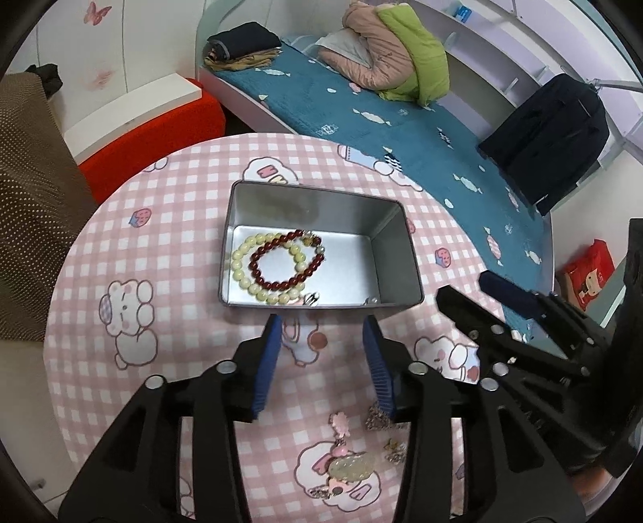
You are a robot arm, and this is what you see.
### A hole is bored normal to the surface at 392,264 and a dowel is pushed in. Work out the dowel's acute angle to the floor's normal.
89 deg

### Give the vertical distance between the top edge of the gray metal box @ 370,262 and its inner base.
6.2 centimeters

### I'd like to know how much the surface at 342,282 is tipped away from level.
1 deg

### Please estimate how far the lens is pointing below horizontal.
61 deg

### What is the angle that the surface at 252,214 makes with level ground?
89 deg

